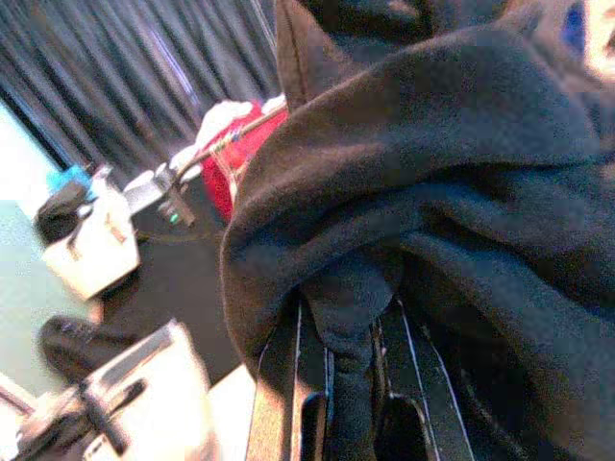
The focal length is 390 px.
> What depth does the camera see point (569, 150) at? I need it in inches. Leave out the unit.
2.4
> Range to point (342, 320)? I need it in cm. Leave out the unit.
7.5
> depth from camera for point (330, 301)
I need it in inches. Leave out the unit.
3.0
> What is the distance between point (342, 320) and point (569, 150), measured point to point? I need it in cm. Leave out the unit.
4.8
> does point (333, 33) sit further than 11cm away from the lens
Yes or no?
No.
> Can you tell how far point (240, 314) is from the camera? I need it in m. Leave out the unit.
0.083
